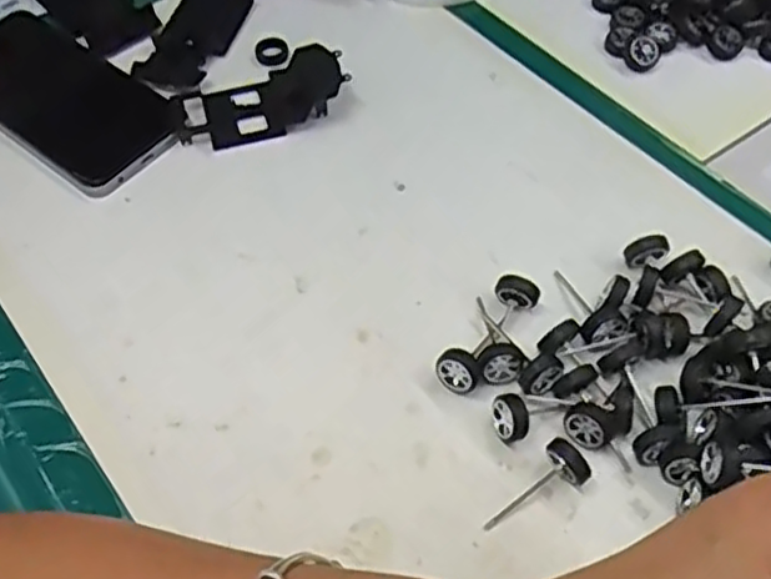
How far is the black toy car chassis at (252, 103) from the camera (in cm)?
45.5
